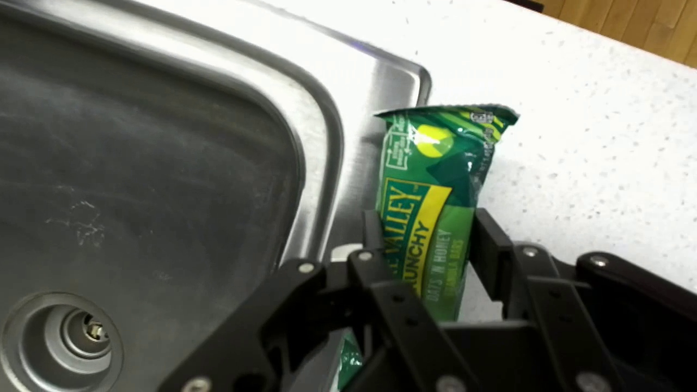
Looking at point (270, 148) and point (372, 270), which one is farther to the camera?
point (270, 148)

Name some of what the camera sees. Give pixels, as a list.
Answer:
- yellow band (434,208)

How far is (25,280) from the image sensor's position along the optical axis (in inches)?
14.29

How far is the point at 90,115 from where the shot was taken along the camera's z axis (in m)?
0.335

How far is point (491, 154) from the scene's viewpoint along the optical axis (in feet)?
0.494

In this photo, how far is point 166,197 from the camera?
1.134 ft

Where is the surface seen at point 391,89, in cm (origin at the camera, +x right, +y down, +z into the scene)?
(2.0, -5.2, 20.2)

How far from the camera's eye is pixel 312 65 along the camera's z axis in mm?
202

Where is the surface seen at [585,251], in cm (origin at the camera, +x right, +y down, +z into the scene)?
(12.7, 3.3, 21.7)

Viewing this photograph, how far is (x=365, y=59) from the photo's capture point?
20.0cm

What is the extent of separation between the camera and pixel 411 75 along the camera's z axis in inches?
7.92

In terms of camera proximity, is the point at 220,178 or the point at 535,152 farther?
the point at 220,178

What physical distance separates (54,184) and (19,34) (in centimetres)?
12.3

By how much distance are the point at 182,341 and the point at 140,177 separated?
154 mm

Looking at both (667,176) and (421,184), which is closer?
(421,184)

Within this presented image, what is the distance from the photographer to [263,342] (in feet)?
0.303

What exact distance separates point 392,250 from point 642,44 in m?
1.223

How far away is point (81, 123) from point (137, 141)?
0.049 meters
